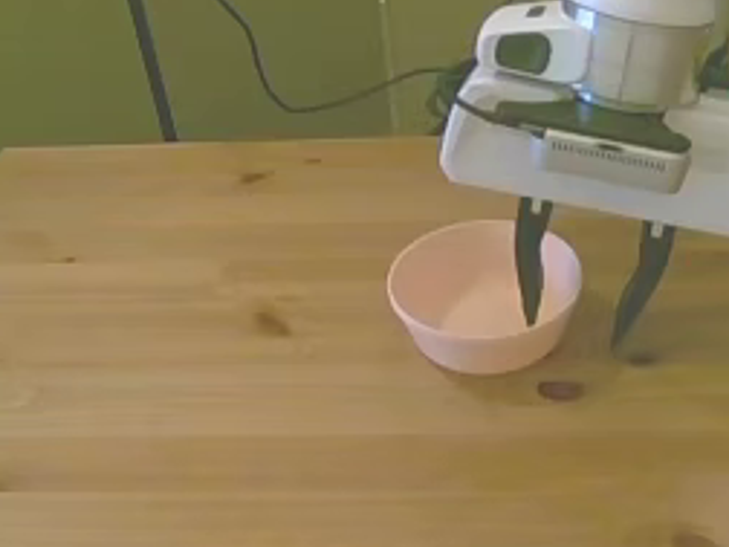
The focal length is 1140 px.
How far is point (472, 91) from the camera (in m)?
0.660
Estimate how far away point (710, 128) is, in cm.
65.4
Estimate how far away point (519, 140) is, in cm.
67.5
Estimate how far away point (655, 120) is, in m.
0.652
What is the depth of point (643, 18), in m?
0.609
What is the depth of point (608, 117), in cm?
64.7
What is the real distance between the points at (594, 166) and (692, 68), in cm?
8.4
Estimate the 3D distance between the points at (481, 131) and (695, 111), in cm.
12.5
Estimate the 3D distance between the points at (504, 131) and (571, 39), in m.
0.077
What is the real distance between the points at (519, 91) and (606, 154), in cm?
6.4
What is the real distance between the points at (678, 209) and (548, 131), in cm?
9.0
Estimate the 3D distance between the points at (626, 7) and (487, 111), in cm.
10.9
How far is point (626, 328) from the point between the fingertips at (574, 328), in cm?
3.7
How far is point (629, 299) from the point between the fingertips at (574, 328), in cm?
4.7
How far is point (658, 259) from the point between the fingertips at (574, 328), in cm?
7.9
